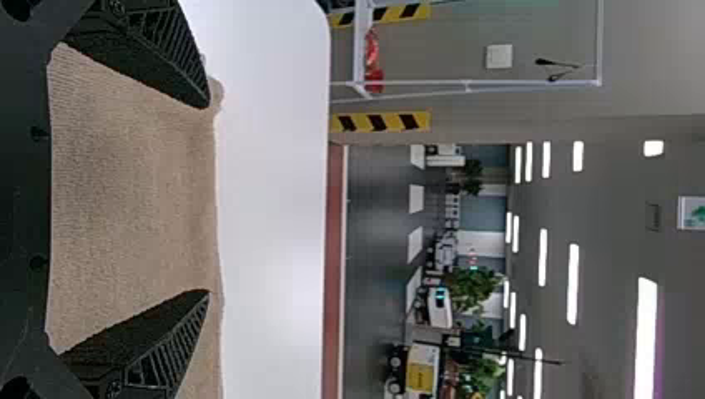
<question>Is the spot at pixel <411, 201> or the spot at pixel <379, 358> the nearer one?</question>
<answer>spot at pixel <379, 358></answer>
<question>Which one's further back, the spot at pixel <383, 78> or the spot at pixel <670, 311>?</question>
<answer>spot at pixel <670, 311></answer>
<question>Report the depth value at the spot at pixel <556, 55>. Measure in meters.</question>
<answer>1.82</answer>
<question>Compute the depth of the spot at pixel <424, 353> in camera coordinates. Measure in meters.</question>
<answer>5.17</answer>
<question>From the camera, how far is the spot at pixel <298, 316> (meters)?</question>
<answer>0.50</answer>
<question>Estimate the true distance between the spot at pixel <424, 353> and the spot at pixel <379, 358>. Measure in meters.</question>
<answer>0.84</answer>
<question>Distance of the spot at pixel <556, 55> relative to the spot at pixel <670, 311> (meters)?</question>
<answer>2.63</answer>
